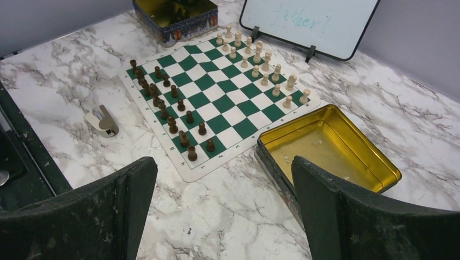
The fingertips would draw level with the board at <229, 101> after a forward move of 28.4 centimetres.
Compared with the fingertips, the dark pawn at <202, 128> sits off to the side by 4.8 centimetres to the left.
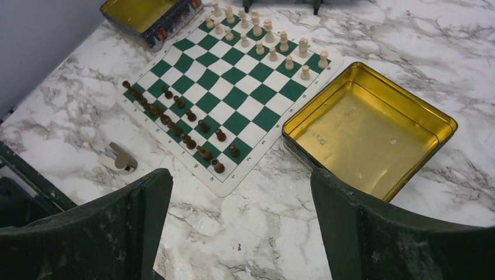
The fingertips would draw level with the dark pawn at <234, 150> after a forward move of 16.6 centimetres.
Compared with the fingertips, the dark pawn at <234, 150> sits off to the side by 1.7 centimetres to the left.
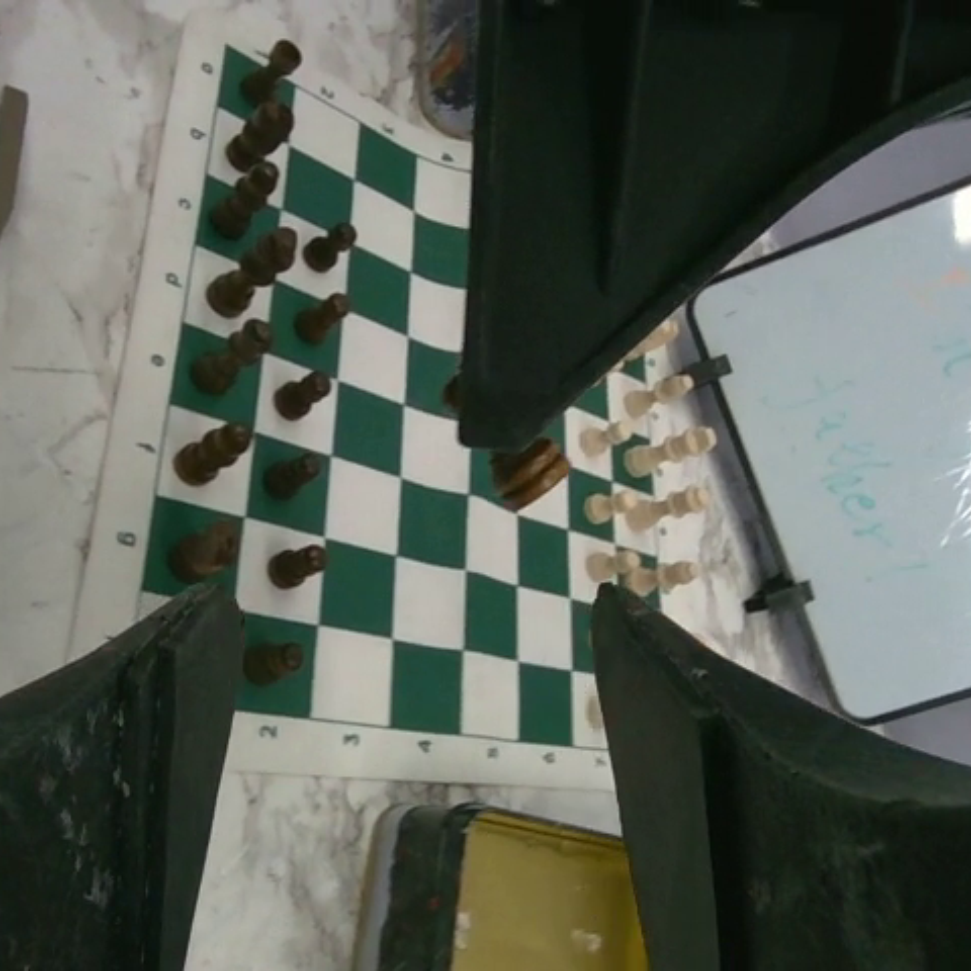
The fingertips would draw level with the dark pawn at <328, 243> after a forward move of 25.2 centimetres.
Compared with the fingertips, the dark pawn at <328, 243> sits off to the side by 4.5 centimetres to the left.
